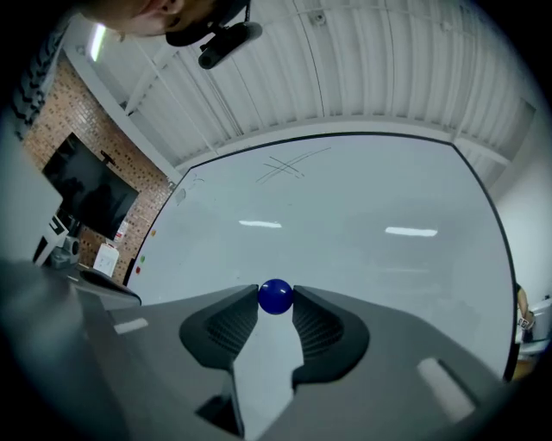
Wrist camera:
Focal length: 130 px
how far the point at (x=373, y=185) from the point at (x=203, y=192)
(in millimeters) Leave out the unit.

509

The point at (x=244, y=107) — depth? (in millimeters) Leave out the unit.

1362

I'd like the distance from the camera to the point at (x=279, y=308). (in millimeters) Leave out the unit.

98

